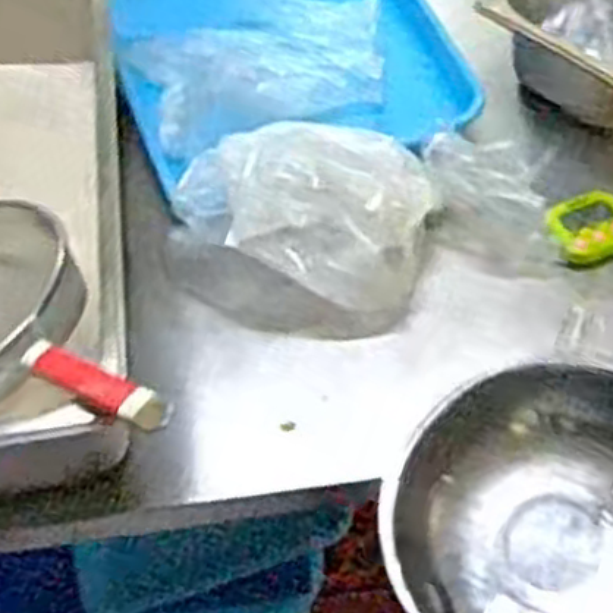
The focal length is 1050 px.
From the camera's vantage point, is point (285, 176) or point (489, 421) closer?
point (489, 421)

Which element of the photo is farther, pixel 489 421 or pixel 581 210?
pixel 581 210

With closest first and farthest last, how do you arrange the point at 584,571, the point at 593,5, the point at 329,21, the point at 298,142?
the point at 584,571, the point at 298,142, the point at 593,5, the point at 329,21

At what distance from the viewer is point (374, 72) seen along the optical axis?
3.381 feet

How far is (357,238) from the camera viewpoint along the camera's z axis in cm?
87.4

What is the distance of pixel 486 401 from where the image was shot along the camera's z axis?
0.688 metres

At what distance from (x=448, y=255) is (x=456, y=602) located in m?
0.328

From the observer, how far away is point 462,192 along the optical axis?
2.942ft

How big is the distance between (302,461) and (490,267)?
229 mm

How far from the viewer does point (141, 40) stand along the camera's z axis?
3.587 feet

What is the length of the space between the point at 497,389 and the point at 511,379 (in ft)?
0.037

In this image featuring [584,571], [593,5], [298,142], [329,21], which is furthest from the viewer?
[329,21]

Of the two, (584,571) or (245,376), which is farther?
(245,376)

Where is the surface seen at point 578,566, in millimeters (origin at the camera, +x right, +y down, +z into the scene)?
(178, 170, 683)

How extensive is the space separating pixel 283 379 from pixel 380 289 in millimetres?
112

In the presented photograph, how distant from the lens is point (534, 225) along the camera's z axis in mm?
893

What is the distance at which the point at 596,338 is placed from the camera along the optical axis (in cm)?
85.6

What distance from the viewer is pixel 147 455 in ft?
2.937

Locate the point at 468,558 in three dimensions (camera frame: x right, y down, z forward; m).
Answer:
(0.106, 0.165, 0.687)

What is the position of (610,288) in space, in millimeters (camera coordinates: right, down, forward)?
(259, -16, 883)

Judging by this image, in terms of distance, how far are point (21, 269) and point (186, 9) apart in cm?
34.4

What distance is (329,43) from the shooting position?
1056 millimetres

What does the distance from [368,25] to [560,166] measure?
10.10 inches
